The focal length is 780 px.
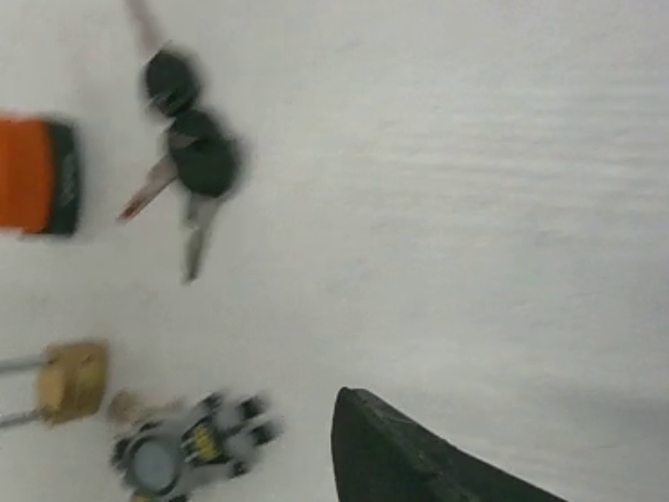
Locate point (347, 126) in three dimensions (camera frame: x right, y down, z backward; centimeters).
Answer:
(0.3, -3.9, -25.5)

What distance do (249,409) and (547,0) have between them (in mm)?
153

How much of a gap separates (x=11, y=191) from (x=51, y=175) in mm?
19

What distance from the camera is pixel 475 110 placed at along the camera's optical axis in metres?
0.241

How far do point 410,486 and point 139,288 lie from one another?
0.203 metres

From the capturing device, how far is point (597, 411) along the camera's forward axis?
0.752ft

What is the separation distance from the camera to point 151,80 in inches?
10.89

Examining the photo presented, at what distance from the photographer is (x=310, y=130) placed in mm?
260

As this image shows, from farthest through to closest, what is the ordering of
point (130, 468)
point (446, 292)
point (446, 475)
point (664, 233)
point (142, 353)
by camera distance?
point (142, 353) → point (130, 468) → point (446, 292) → point (664, 233) → point (446, 475)

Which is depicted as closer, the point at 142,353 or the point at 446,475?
the point at 446,475

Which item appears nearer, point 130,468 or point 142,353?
point 130,468

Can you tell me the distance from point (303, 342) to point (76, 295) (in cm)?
10.0

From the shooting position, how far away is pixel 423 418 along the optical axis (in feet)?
0.812

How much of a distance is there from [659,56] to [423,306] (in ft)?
0.294

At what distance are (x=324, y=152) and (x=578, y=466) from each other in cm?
12.0

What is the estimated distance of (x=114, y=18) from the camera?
28.9cm

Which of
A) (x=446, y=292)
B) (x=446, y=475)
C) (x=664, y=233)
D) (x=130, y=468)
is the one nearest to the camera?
(x=446, y=475)

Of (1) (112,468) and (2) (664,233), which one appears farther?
(1) (112,468)

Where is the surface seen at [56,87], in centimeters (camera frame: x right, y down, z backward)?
(-11.0, -6.6, -30.1)

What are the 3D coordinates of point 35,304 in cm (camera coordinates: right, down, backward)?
(-12.4, 2.2, -30.8)

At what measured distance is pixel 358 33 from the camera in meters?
0.254

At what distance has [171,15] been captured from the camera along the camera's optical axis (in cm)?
28.0

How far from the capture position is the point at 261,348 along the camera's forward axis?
10.55 inches
